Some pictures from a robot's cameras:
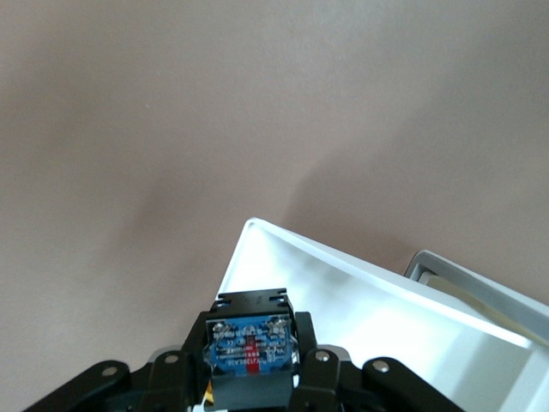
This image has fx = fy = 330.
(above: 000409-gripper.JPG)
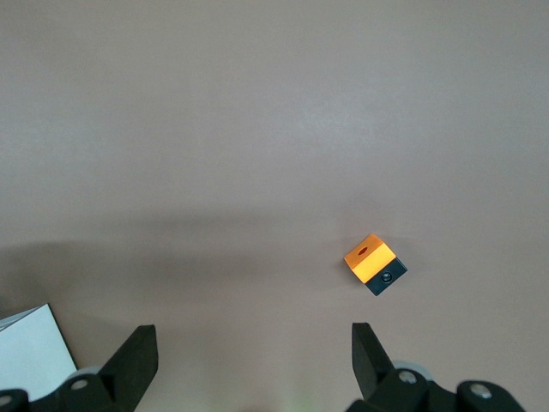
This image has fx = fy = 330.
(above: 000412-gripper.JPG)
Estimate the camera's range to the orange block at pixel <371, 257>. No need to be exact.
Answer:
555 mm
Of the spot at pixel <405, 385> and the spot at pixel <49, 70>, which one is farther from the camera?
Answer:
the spot at pixel <49, 70>
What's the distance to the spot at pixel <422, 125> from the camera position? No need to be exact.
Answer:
597 mm
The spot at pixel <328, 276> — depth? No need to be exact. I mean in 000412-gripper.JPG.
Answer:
639 mm
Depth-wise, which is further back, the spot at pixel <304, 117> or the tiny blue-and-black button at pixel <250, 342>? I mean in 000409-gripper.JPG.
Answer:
the spot at pixel <304, 117>
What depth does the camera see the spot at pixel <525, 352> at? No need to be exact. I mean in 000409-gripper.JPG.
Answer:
238 mm
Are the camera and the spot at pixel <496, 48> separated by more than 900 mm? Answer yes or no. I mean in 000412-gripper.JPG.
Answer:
no
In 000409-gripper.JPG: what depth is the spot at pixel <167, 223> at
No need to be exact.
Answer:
299 mm
